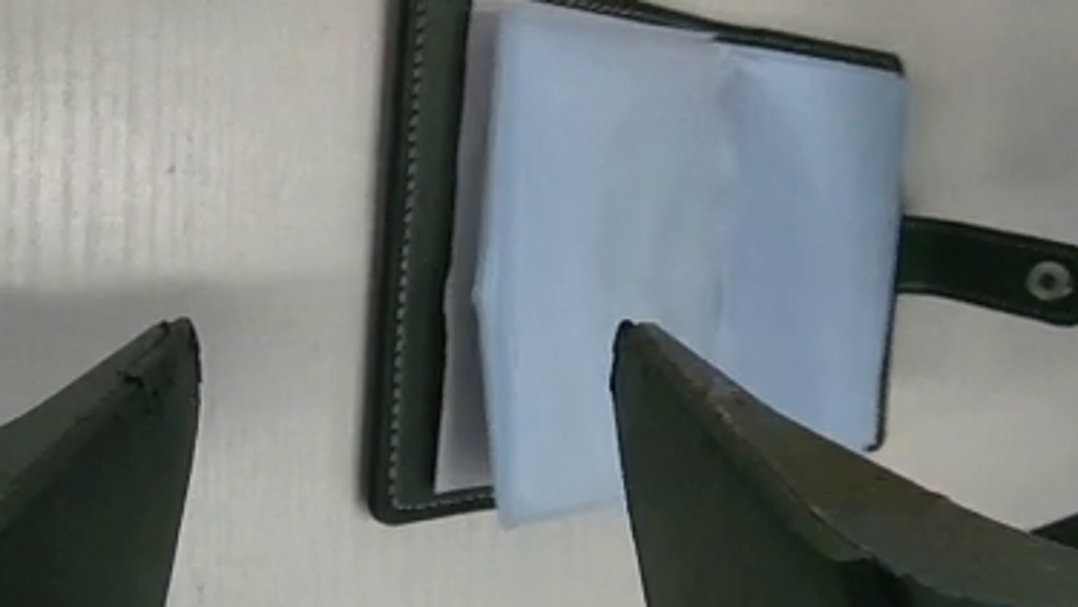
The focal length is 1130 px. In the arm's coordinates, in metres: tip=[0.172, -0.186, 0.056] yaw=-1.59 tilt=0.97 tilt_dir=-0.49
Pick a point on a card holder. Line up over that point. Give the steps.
Card holder: at (1030, 277)
Spot straight below the gripper: (248, 305)
Offset right in the image ~ 0.200 m
Offset up in the image ~ -0.005 m, after correcting for the viewing angle (in raw pixels, the point is above the landing spot)
Image right, in the arm's axes = (cos(yaw), sin(yaw)) = (cos(-1.59), sin(-1.59)) = (-0.019, -1.000)
Image up, in the arm's axes = (-sin(yaw), cos(yaw)) = (1.000, -0.019)
Move = offset right * image right + offset up * image up = 0.200 * (-0.019, -1.000) + (-0.005) * (1.000, -0.019) = (-0.009, -0.200) m
New position = tip + move = (0.172, -0.186) + (-0.009, -0.200) = (0.163, -0.386) m
Distance to move = sqrt((-0.009)**2 + (-0.200)**2) = 0.200 m
Already lined up (within 0.02 m)? 0.200 >= 0.02, so no
